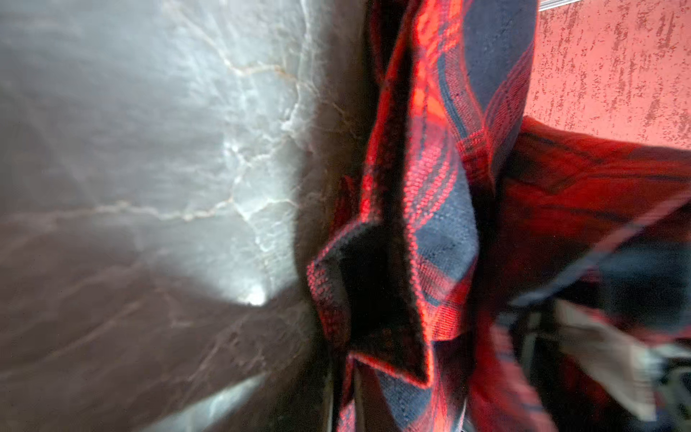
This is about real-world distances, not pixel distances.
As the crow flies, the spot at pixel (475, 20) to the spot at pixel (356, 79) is 41mm.
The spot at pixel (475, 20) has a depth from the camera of 78mm.
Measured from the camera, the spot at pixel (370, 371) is 76mm away.
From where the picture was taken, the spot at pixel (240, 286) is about 63mm away.
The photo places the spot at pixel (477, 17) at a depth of 78mm.
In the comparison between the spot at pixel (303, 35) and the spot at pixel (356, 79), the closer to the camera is the spot at pixel (303, 35).
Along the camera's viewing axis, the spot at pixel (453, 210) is 77mm out.
